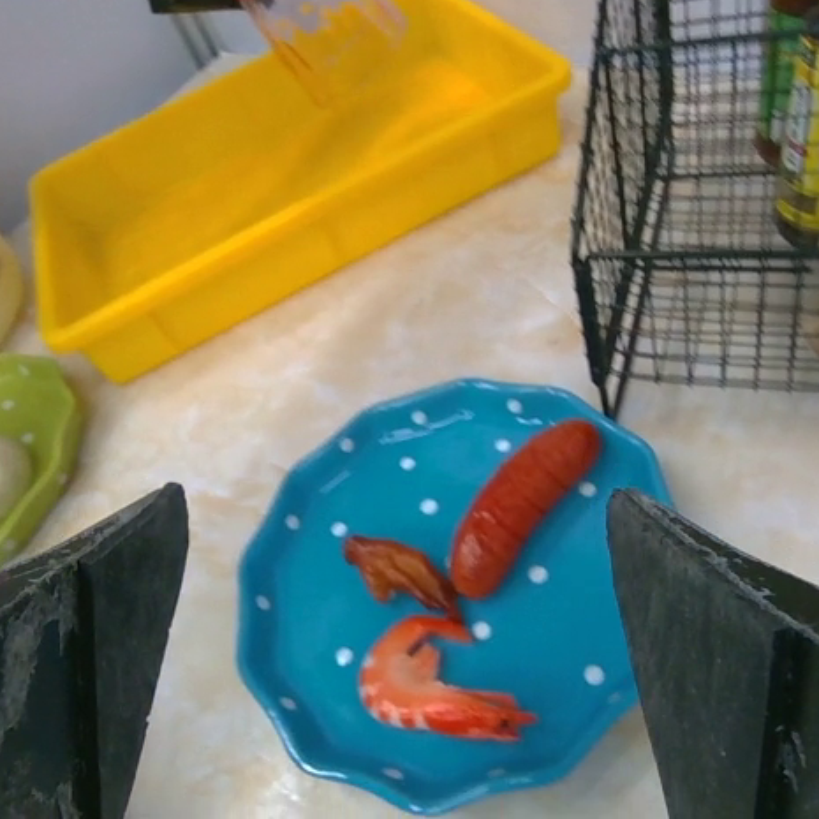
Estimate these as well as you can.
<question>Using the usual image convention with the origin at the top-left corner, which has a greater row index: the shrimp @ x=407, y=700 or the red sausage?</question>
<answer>the shrimp</answer>
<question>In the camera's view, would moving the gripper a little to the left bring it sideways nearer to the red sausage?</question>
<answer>no</answer>
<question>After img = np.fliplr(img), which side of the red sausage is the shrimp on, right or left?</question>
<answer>right</answer>
